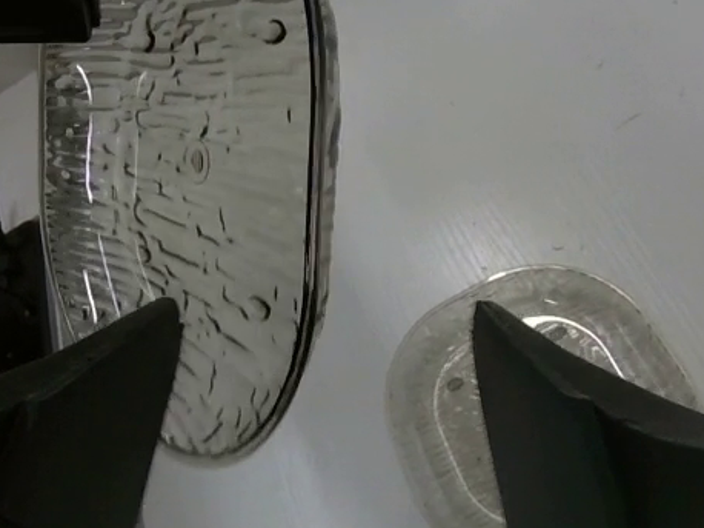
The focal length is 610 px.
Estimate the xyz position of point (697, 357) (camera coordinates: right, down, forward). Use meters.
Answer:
(0.169, 0.046, 0.297)

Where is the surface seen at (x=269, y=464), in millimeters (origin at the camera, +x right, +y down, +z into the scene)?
(-49, 119, 364)

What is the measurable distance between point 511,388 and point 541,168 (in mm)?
278

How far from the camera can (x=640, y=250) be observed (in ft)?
1.070

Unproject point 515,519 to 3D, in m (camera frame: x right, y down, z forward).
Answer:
(0.030, 0.046, 0.112)

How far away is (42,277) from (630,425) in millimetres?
508

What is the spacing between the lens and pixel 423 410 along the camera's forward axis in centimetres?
34.0

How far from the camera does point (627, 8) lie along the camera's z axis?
383 millimetres

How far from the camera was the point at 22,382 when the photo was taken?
9.1 cm

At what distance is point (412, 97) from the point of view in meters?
0.424

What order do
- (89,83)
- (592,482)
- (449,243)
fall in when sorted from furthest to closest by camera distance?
(449,243), (89,83), (592,482)

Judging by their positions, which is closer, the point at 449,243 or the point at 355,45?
the point at 449,243

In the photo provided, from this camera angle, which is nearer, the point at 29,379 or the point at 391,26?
the point at 29,379

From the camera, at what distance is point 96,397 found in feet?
0.330

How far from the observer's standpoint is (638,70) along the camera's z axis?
0.365 meters

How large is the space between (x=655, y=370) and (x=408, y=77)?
0.253 metres

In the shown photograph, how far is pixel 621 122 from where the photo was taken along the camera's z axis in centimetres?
35.6

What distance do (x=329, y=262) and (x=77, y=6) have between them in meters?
0.244

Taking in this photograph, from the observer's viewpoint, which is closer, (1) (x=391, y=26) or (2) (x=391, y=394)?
(2) (x=391, y=394)

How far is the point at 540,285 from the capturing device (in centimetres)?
34.0

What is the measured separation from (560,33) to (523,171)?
106 millimetres

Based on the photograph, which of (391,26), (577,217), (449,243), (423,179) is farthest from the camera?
(391,26)

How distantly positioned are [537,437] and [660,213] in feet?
0.904
